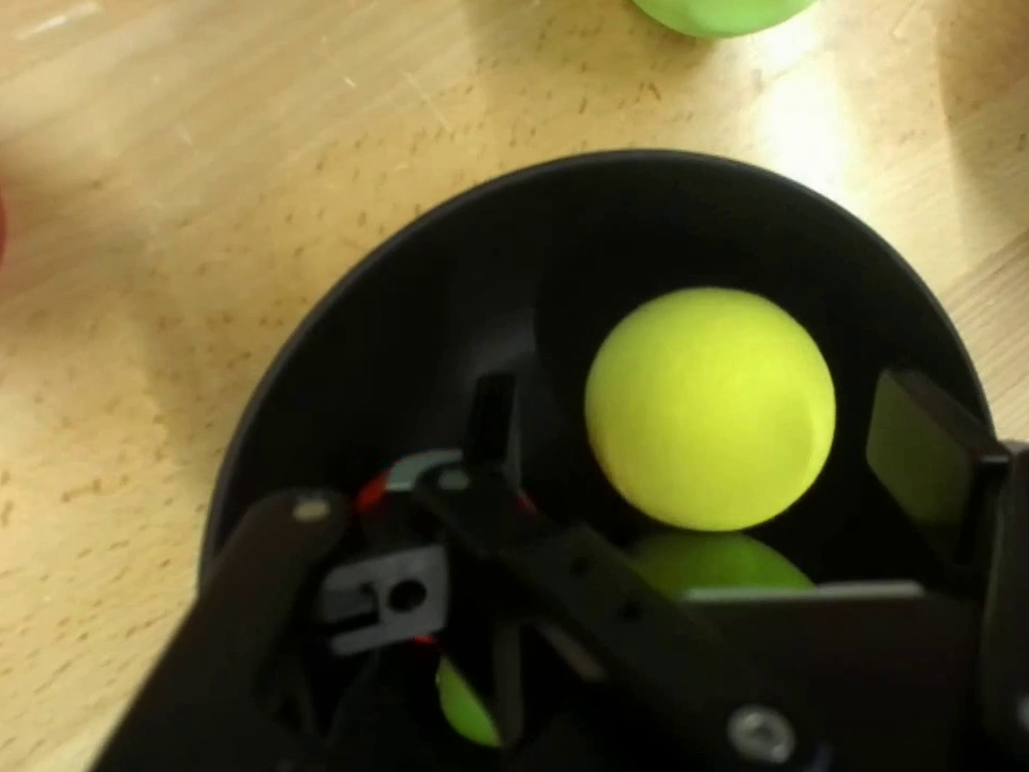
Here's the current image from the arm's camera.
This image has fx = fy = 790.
the yellow ball at <710, 407> breadth:
6 cm
the yellow ball at <710, 407> camera distance:
17 cm
